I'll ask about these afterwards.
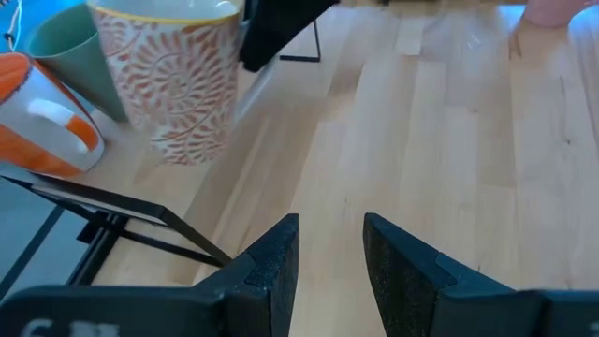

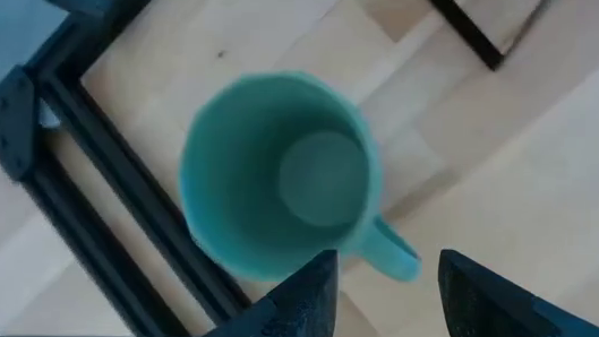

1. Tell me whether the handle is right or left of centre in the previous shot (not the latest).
left
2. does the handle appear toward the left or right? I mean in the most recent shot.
right
